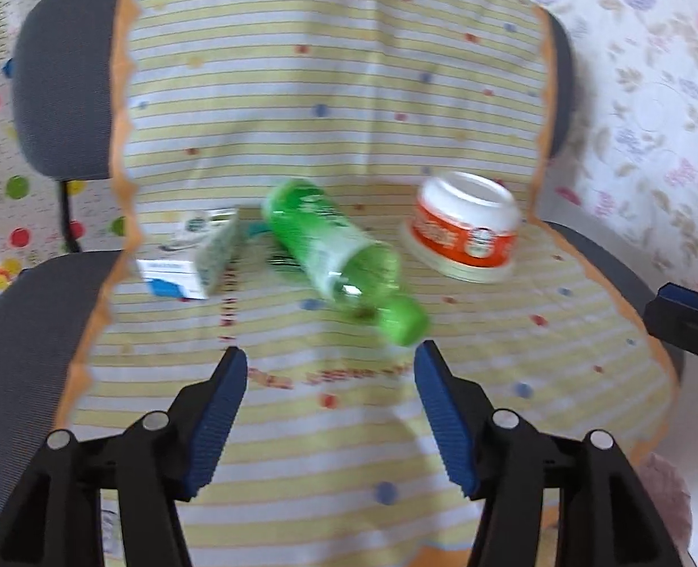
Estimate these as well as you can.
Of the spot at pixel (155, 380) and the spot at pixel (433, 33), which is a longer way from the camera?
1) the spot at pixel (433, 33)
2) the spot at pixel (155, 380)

1)

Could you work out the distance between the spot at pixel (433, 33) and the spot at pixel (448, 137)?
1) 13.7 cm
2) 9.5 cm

1)

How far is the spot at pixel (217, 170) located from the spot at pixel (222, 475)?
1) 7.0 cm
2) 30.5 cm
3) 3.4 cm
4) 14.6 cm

2)

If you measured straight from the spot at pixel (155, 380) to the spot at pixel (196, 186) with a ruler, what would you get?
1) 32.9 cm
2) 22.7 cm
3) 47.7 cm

2)

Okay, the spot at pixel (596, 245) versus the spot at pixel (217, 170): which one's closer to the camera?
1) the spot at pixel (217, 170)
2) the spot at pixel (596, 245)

1)

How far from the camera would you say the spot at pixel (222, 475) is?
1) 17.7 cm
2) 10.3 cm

1)

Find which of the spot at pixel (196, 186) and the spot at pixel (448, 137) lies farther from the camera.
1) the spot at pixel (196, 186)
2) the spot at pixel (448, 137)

2)

